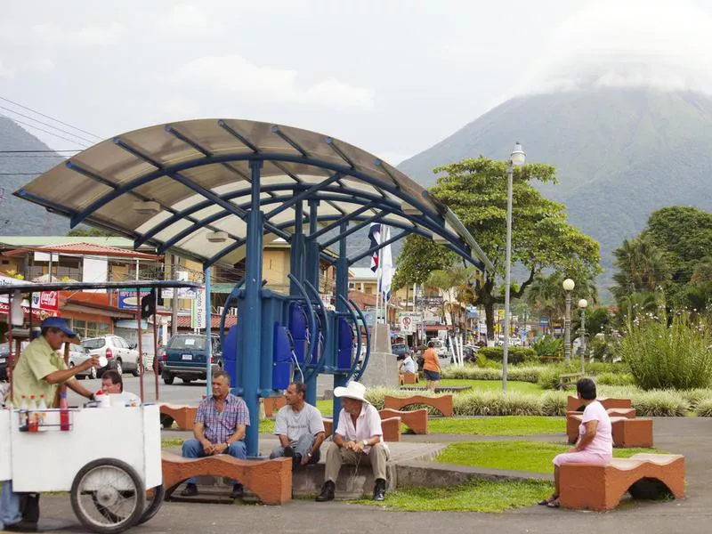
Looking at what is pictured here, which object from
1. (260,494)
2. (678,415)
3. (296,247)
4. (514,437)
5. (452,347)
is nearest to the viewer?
(260,494)

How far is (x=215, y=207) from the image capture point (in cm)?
1394

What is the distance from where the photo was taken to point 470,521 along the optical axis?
920 cm

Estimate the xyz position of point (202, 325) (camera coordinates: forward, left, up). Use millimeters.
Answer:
(59438, 8525, -3237)

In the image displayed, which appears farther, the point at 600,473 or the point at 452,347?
the point at 452,347

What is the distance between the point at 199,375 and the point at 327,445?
2425 centimetres

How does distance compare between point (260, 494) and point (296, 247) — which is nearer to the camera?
point (260, 494)

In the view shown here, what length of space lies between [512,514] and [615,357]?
131 feet

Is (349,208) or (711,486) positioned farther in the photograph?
(349,208)

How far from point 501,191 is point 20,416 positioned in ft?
153

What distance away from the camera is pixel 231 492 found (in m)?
10.4

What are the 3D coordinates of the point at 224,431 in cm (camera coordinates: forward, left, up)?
(1042, 128, -160)

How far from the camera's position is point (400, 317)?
55.5 metres

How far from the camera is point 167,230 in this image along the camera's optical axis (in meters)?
14.2

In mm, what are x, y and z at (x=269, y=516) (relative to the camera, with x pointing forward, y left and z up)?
(9398, 762, -2192)

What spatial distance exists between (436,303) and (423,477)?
51923mm

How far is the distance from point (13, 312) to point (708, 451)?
33.0 ft

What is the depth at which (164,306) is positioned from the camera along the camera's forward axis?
7306 centimetres

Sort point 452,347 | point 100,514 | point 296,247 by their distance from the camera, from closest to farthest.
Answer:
point 100,514
point 296,247
point 452,347

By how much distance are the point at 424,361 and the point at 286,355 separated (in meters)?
18.6

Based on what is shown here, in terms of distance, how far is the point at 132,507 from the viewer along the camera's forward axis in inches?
331

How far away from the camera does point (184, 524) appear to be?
902 centimetres

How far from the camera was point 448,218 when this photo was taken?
12.4 metres
